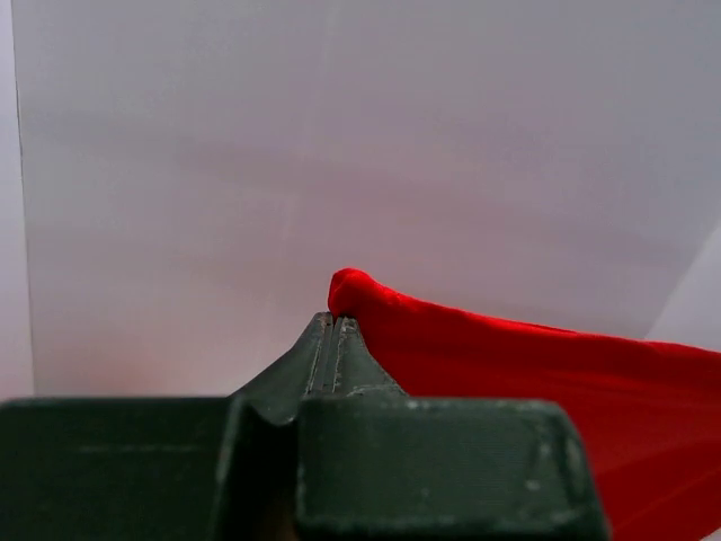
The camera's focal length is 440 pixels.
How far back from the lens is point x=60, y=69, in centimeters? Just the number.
58
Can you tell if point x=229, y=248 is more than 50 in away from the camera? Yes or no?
no
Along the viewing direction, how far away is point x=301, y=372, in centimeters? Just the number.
9
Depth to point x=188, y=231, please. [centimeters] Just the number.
71
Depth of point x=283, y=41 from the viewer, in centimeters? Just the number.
60
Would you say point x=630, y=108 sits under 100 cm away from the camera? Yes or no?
yes
